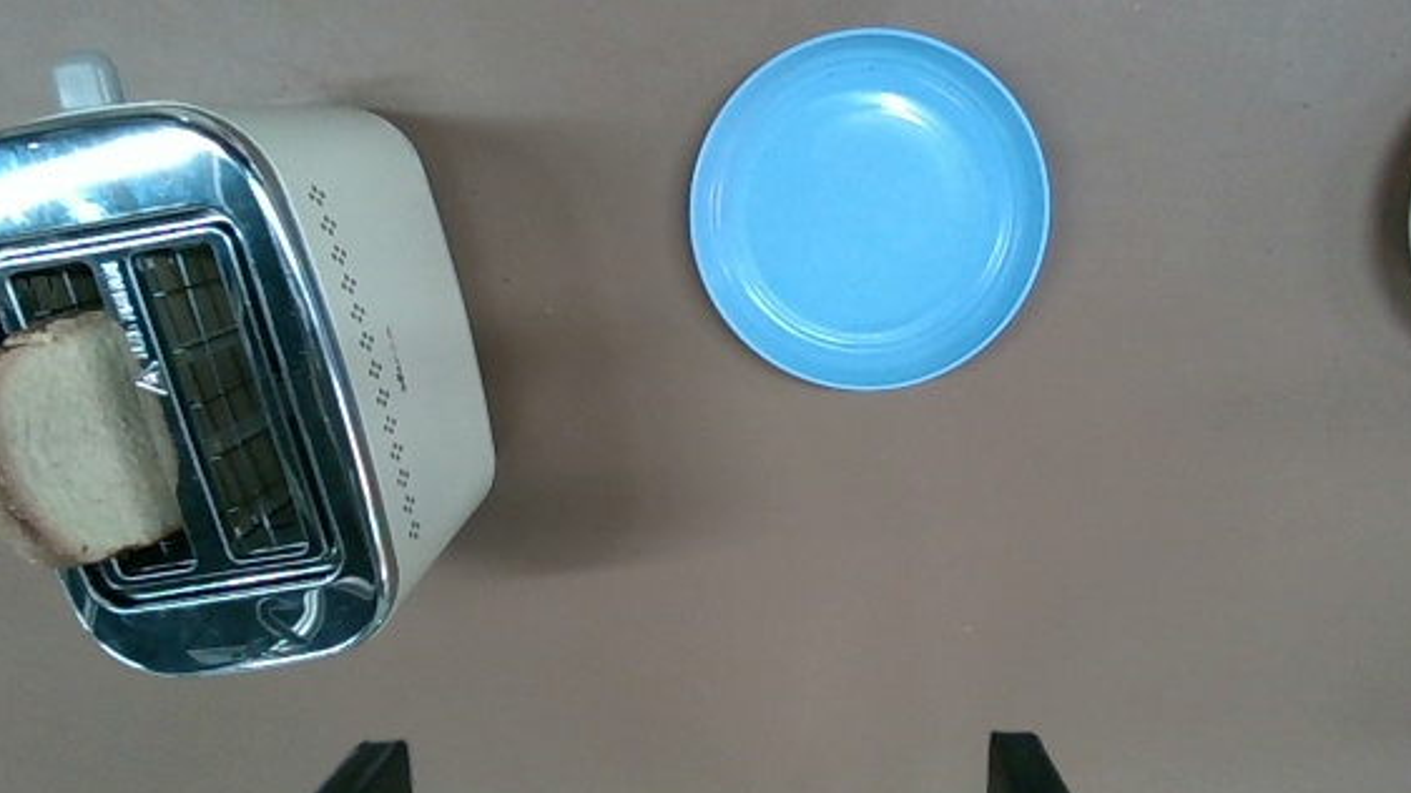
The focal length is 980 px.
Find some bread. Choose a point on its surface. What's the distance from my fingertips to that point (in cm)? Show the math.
Where the fingertips would meet: at (707, 756), depth ≈ 16.4 cm
Bread: at (66, 447), depth ≈ 38.9 cm
Ahead = object depth - fingertip depth = 38.9 - 16.4 = 22.5 cm
Right of the fingertips ≈ -27.3 cm
Down from the fingertips ≈ -3.9 cm
Total distance = √(ahead² + right² + down²) = √(22.5² + (-27.3)² + (-3.9)²) = 35.6 cm
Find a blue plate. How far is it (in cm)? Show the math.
Location: (869, 209)
Edge pixels: (691, 210), (1048, 210)
Span in the image = 1048 - 691 = 357 px
Physical span ≈ 19.7 cm
Distance from the camera = focal length × physical span / span in the image = 980 × 19.7 / 357 = 54.1 cm
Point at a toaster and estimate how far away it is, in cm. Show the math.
Location: (262, 247)
Edge pixels: (148, 103), (309, 657)
Span in the image = √((309 - 148)² + (657 - 103)²) = 577 px
Physical span ≈ 24.5 cm
Distance from the camera = focal length × physical span / span in the image = 980 × 24.5 / 577 = 41.6 cm
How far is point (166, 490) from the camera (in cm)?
43.3
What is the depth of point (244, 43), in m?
0.537
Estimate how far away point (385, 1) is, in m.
0.530
